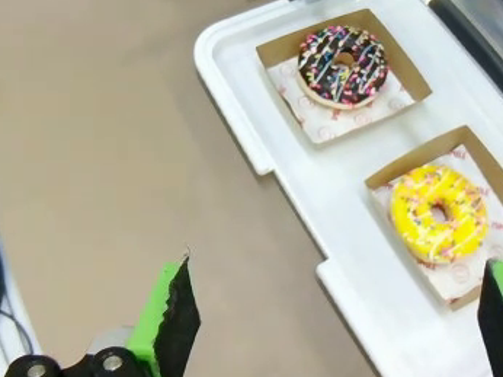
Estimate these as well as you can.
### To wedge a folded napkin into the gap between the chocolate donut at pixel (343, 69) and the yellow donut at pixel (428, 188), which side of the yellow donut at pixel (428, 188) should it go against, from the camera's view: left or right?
Left

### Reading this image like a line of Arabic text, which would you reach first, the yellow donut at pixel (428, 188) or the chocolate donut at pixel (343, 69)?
The yellow donut

